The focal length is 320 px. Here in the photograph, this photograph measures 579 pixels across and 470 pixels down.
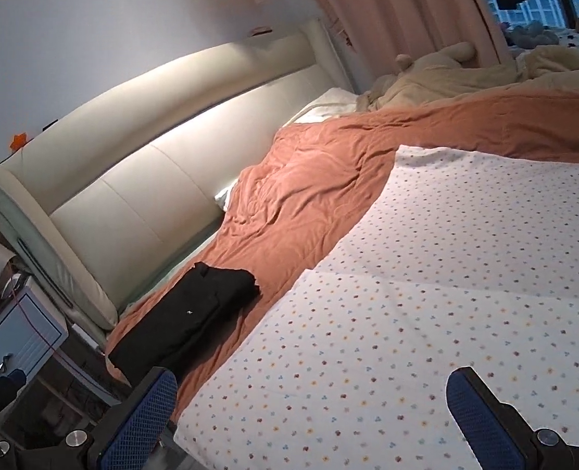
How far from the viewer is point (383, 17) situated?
1.148m

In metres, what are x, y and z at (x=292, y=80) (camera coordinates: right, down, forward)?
(0.006, -0.770, 1.488)

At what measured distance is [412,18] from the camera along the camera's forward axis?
1.092m

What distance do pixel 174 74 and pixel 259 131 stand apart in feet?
1.432

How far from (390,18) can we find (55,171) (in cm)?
140.1

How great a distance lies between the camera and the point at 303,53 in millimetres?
1518

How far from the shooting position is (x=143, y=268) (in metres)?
0.976

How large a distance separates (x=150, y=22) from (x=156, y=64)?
21.7cm

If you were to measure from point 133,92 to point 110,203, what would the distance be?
40.1cm

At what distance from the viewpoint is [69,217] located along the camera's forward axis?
32.57 inches

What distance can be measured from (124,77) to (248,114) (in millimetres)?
542

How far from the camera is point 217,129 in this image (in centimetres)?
120.6

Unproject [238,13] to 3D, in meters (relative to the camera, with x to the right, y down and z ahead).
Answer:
(-0.269, -1.114, 1.339)

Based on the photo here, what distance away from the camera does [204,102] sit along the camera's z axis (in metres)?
1.189

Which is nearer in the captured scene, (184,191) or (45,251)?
(45,251)

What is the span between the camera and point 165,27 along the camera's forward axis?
1.121 m

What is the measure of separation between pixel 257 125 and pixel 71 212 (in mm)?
810

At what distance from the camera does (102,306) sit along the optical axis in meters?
0.867

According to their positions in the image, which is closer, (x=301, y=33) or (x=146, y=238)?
(x=146, y=238)

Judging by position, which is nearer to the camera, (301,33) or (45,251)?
(45,251)

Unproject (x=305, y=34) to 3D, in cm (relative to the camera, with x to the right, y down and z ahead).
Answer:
(6.4, -103.6, 143.8)
